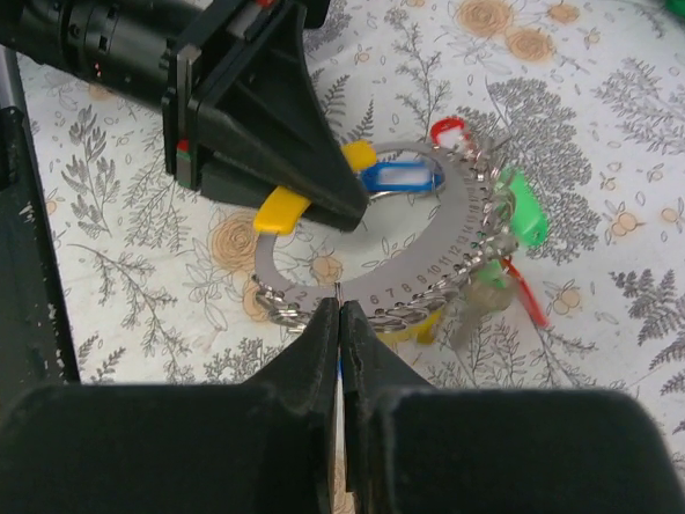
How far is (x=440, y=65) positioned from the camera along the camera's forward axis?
31.1cm

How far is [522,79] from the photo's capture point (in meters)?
0.30

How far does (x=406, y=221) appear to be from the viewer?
27.1cm

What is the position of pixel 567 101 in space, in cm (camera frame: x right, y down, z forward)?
(14.6, -10.1, 29.0)

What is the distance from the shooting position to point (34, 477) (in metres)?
0.03

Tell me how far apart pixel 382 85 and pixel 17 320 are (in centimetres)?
27.5

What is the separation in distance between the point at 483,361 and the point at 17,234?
300mm

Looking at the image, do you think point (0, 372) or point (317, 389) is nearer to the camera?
point (317, 389)

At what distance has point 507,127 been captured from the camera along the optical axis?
28.8 centimetres

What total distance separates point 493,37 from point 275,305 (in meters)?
0.26

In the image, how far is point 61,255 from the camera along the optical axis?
286 mm

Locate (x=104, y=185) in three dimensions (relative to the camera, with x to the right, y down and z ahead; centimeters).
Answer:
(-15.9, -4.8, 30.2)

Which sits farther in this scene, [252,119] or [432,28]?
[432,28]

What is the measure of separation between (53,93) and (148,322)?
20.5 centimetres

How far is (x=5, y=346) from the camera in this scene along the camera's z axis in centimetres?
26.7

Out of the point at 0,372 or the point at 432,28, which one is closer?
the point at 0,372

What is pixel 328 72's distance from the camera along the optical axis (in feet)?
1.04

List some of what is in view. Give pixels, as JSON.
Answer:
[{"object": "keyring", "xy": [449, 221]}]
